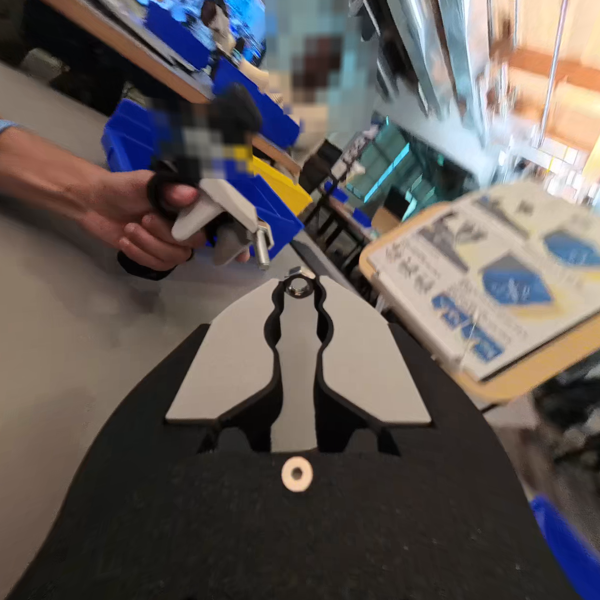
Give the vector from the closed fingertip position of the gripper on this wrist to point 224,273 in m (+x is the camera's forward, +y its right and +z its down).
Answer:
(0.263, -0.122, -0.033)

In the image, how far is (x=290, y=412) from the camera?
28.9 centimetres

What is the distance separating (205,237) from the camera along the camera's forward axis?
245 millimetres

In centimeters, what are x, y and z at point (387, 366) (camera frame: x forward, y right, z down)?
(7.8, 2.7, 2.0)

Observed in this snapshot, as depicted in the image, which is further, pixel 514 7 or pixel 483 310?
pixel 514 7

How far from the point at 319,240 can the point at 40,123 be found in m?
3.139

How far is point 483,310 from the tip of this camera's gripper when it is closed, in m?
0.395

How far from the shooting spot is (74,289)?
0.774 feet

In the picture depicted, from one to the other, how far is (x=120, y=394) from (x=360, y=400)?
0.691ft

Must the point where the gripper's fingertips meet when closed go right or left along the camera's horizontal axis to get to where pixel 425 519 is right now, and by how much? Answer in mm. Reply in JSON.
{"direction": "right", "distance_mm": 22}

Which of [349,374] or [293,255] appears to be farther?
[293,255]

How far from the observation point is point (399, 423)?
0.204 ft

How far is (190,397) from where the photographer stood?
0.223ft

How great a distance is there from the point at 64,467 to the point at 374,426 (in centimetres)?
19.9

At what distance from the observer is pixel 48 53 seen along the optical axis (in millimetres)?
573

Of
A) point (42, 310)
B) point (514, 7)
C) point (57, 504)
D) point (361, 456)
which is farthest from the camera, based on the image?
point (514, 7)

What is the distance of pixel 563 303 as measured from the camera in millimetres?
378

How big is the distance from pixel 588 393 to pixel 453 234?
5.433 meters

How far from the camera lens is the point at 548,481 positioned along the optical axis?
8.384 ft

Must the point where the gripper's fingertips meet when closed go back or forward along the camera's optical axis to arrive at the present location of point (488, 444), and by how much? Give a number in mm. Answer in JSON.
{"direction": "back", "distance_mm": 85}

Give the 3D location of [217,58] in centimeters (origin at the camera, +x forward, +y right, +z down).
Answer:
(105.5, -34.5, -101.3)

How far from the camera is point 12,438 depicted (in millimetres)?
149

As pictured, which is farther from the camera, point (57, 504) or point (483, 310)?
point (483, 310)

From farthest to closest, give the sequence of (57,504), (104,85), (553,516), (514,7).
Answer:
1. (514,7)
2. (104,85)
3. (553,516)
4. (57,504)

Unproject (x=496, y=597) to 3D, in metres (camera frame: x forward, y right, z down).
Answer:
(0.036, 0.028, 0.043)

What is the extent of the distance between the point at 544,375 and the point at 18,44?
2470 mm

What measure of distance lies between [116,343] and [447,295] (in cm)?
46.7
